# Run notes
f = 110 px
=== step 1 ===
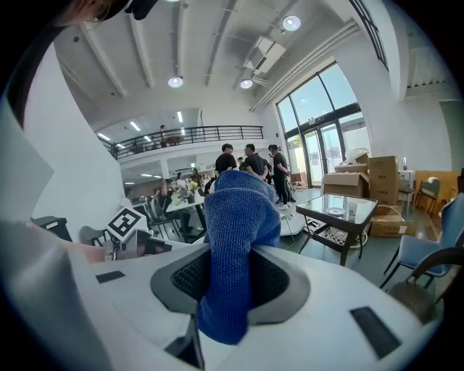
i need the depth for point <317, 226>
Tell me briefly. Looks like 1.47 metres.
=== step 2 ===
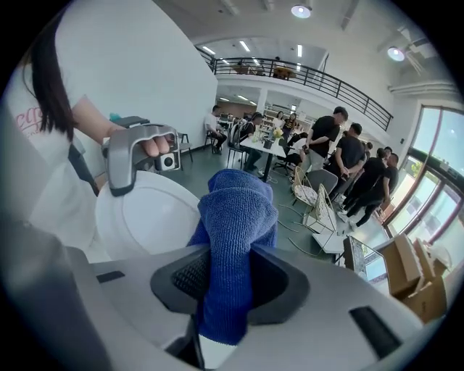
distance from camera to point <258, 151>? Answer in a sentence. The depth is 2.14 metres.
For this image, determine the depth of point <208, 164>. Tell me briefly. About 2.51 metres.
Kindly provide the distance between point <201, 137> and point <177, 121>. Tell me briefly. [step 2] Looks like 0.95 metres.
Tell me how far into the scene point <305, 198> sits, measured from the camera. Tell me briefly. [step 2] 1.14 metres.
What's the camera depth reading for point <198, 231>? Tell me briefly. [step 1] Maybe 2.22 metres.
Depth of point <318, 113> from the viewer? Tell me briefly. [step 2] Around 3.13 metres.
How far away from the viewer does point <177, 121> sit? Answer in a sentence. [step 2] That's 2.04 metres.
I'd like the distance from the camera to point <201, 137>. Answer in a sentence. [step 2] The depth is 2.94 metres.
